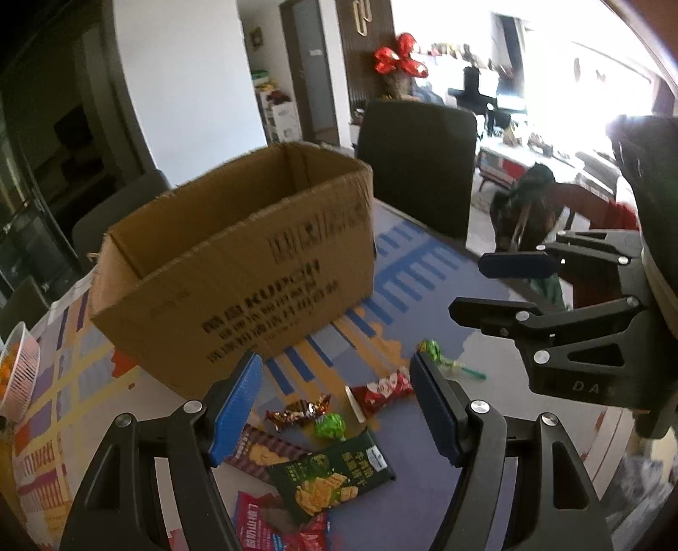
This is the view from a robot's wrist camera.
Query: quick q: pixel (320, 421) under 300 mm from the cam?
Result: yep
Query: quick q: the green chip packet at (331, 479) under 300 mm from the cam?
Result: yep
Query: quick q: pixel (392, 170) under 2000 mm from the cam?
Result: yep
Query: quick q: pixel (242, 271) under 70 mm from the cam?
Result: nope
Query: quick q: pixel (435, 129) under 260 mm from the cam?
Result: nope
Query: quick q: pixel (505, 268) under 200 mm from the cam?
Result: yep
